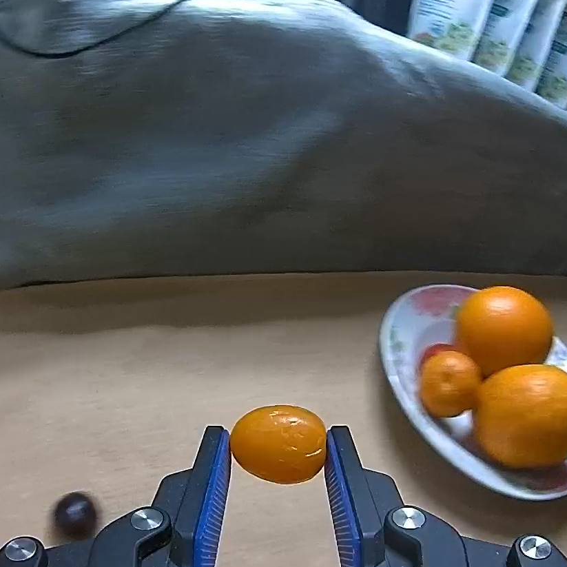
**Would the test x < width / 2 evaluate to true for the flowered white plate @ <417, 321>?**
no

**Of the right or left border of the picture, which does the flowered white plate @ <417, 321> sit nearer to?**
right

